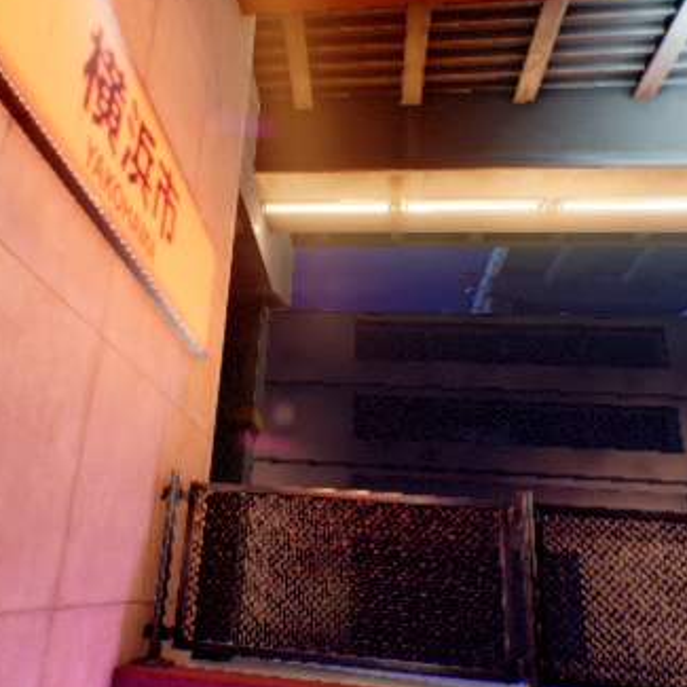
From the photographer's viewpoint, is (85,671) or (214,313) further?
(214,313)

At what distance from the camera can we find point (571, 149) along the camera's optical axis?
10.8 metres

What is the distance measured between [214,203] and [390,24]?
4969 millimetres

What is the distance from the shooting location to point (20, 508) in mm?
2990

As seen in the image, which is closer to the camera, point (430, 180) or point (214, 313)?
point (214, 313)

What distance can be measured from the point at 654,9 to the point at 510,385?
17.6 m

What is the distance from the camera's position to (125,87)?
12.7 feet

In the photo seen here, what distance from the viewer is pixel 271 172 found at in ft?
35.6

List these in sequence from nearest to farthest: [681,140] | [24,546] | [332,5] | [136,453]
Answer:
[24,546] → [136,453] → [332,5] → [681,140]

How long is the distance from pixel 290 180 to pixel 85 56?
7899 millimetres

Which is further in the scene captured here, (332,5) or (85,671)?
(332,5)

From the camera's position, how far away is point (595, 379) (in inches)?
1029

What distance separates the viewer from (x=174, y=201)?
494 cm

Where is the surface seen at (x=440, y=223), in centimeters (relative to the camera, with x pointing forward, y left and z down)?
(1237, -166, -220)

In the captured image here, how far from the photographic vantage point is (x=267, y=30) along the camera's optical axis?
389 inches

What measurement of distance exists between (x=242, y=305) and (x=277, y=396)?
1133 cm

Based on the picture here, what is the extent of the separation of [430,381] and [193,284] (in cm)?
2119

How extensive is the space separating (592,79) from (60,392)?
411 inches

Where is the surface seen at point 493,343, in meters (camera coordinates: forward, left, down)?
(27.76, -5.70, -0.10)

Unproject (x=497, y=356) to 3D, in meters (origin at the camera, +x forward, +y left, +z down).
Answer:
(27.60, -5.81, 0.40)

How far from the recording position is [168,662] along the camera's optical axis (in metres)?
4.58

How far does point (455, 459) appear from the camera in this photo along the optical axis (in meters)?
25.3

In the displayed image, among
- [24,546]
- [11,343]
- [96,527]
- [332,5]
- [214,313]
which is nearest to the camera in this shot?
[11,343]
